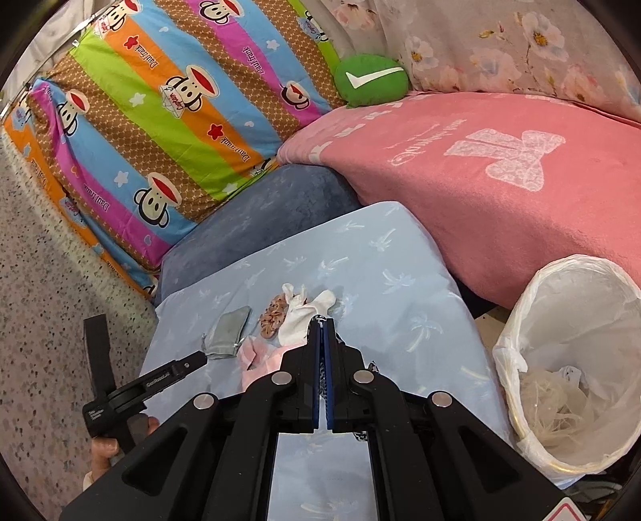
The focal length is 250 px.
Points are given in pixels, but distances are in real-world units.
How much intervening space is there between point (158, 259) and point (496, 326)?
1182 millimetres

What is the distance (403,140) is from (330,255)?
1.186 ft

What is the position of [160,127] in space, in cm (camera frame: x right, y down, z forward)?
(-60.2, -52.6, 66.2)

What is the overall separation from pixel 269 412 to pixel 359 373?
34 millimetres

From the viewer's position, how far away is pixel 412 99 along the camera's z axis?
796 mm

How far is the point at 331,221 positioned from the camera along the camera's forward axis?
1.624ft

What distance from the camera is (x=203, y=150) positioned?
80.6 cm

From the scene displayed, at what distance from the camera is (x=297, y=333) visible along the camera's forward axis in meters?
0.31

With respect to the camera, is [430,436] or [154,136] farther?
[154,136]

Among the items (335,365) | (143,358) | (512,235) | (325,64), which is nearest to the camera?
(335,365)

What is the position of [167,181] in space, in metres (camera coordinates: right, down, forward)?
(-0.604, -0.343, 0.789)

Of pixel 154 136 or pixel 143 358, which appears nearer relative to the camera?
pixel 154 136

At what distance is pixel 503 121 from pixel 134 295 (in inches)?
53.12

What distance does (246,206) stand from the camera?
861mm

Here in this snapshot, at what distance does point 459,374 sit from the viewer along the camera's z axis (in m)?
0.20

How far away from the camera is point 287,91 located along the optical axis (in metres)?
0.86

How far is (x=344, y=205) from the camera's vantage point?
80.0 centimetres
